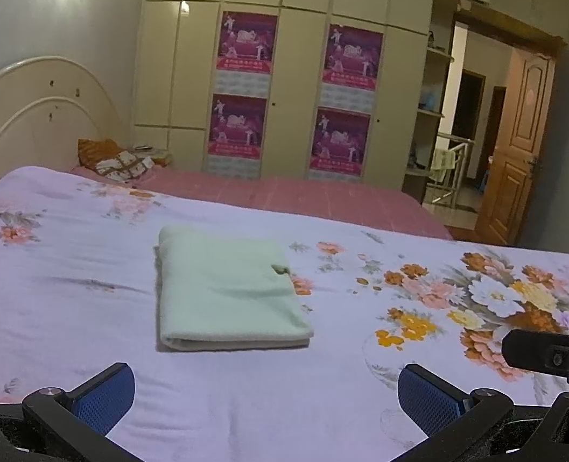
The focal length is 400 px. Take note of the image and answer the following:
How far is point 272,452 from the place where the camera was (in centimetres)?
32.7

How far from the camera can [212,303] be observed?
535 mm

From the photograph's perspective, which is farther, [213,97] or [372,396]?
[213,97]

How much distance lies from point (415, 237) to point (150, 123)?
8.188 ft

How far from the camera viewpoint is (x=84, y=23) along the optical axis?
1.815 meters

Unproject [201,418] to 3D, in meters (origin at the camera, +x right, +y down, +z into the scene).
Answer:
(-0.080, 0.181, 0.354)

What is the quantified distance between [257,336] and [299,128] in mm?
2652

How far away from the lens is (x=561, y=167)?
9.204 ft

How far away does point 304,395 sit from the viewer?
16.07 inches

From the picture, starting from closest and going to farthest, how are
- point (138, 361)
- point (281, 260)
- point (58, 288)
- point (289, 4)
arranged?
point (138, 361) < point (58, 288) < point (281, 260) < point (289, 4)

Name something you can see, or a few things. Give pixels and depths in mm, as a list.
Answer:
- patterned pillow (117, 160): 2124 mm
- lilac floral bedspread (26, 286): 490 mm
- pale green garment (227, 295): 563 mm
- cream headboard (15, 130): 1366 mm

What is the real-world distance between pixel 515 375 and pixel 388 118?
2.743 metres

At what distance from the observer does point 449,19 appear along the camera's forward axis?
2.962 meters

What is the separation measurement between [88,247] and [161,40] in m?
2.552

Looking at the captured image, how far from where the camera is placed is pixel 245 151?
300.8 centimetres

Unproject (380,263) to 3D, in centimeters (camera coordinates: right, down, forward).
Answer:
(18.8, 6.1, 77.0)

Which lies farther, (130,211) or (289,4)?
(289,4)

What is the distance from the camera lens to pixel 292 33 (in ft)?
8.831
